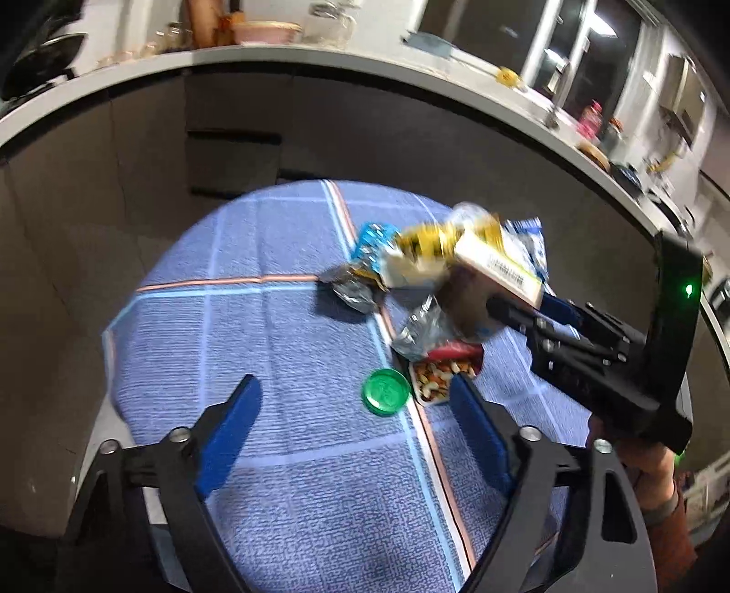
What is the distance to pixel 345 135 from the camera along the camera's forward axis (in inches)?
27.47

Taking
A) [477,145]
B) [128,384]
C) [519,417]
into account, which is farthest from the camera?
[477,145]

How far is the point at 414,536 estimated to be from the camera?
14.3 cm

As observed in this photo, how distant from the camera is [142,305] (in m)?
0.207

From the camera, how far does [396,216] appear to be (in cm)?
40.5

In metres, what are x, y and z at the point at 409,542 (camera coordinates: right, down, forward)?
(0.035, 0.162, 0.140)

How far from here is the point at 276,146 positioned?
0.730 m

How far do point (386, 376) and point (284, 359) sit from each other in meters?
0.084

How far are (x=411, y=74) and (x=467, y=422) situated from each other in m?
0.790

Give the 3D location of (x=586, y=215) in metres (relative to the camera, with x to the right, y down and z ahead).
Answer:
(0.843, -0.337, 0.737)

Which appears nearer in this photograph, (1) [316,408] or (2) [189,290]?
(1) [316,408]

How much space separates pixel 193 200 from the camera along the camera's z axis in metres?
0.883

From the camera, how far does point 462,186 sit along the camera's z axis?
2.538 feet

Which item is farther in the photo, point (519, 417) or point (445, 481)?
point (519, 417)

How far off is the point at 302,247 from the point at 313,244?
15 millimetres

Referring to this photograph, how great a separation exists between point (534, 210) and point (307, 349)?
0.926 m

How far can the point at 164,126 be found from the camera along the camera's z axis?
55.0 cm

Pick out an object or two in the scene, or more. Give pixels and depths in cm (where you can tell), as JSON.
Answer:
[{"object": "white kitchen counter", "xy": [320, 55]}, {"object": "blue cloth", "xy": [274, 342], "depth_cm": 22.4}, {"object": "green lid", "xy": [386, 391], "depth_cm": 21.6}, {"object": "small nut tray", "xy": [440, 381], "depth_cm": 21.7}]
